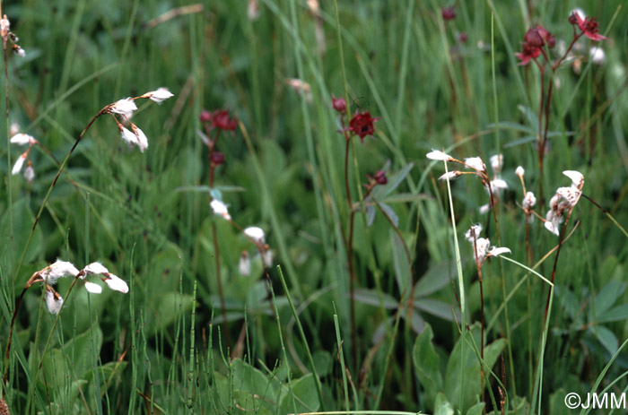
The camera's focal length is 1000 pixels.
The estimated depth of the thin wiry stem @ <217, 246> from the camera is 76 cm.
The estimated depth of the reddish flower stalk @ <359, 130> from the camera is 64 cm.
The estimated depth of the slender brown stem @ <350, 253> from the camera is 69 cm.
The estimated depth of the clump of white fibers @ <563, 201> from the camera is 61 cm.
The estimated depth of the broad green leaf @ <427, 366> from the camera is 68 cm.
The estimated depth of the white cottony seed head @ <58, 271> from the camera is 56 cm.
